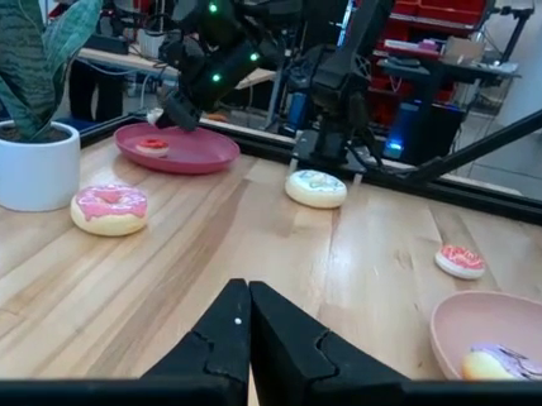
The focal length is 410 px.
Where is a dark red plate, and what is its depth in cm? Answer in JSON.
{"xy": [199, 162], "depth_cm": 58.0}
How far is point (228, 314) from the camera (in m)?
0.08
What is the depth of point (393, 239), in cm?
50.7
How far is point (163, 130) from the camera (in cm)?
71.0
